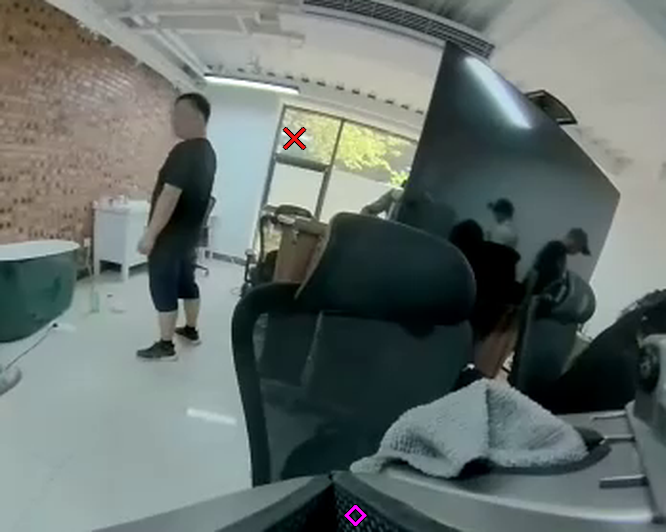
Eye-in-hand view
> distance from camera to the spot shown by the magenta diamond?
Somewhere near 0.07 m.
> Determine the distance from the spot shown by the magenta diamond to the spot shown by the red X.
They're about 4.48 m apart.
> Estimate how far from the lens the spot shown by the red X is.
4.08 m, roughly.
